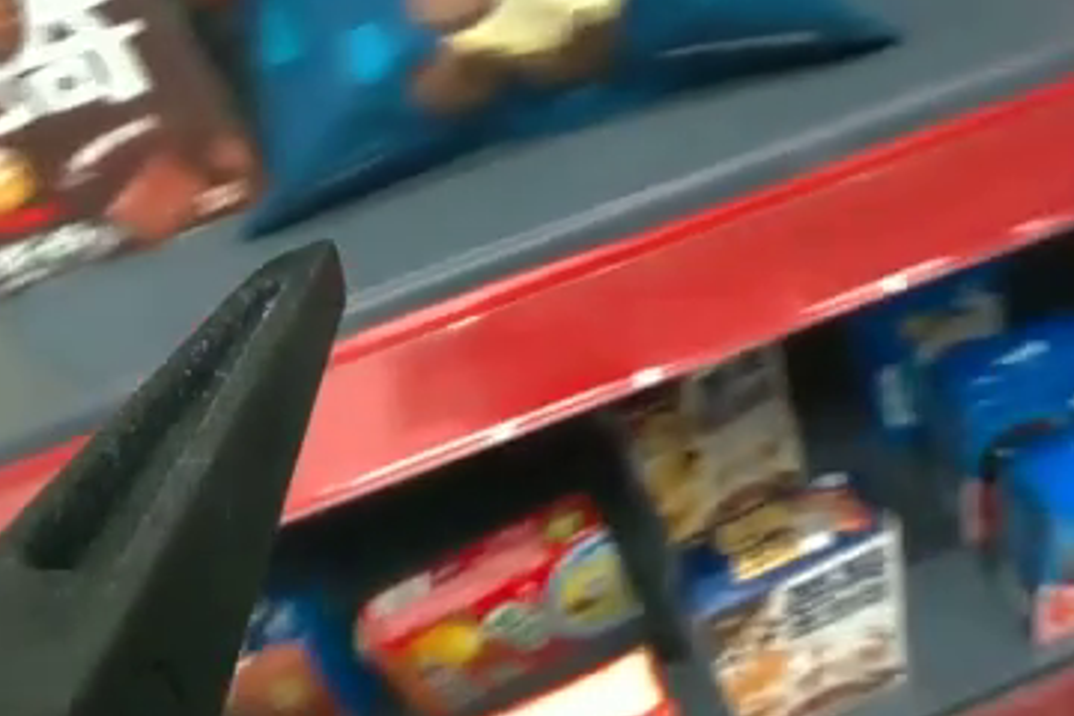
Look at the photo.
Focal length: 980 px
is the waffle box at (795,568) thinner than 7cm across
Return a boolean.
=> False
